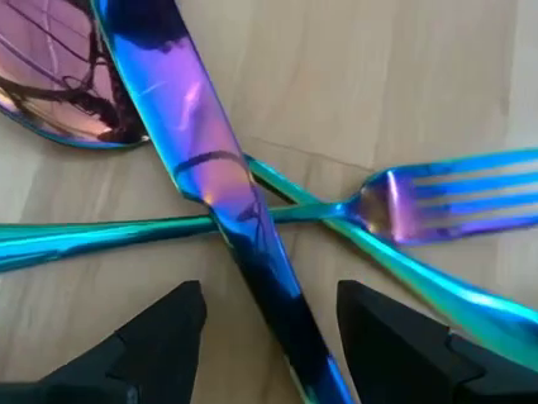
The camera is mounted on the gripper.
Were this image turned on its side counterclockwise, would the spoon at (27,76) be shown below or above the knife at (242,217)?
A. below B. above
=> A
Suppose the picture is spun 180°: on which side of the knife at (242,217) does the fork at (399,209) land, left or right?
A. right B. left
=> B
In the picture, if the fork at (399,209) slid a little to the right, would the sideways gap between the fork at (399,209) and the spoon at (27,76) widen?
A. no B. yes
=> B
